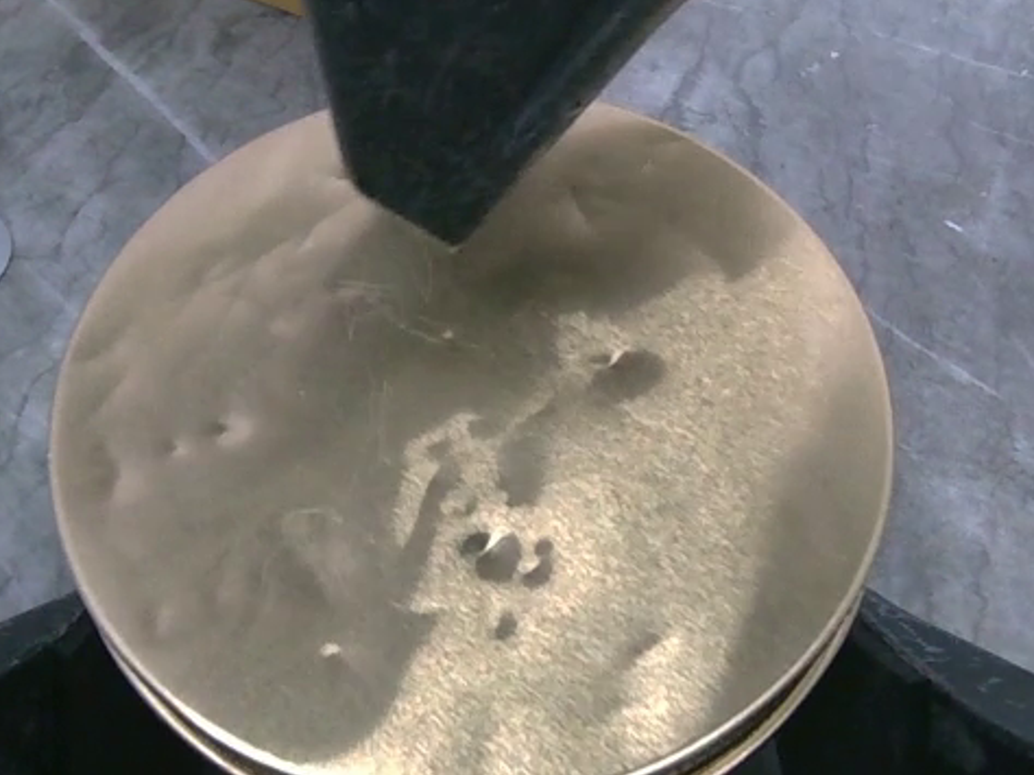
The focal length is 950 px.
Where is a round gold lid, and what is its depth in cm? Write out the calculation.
Pixel: (474, 483)
Edges: (54, 477), (891, 445)
Span in the image = √((891 − 54)² + (477 − 445)²) = 838 px
True span ≈ 7.7 cm
Distance = focal length × true span / span in the image = 950 × 7.7 / 838 = 8.7 cm
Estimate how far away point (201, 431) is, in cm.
8.7
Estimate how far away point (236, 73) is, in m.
0.210
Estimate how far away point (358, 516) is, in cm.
8.3
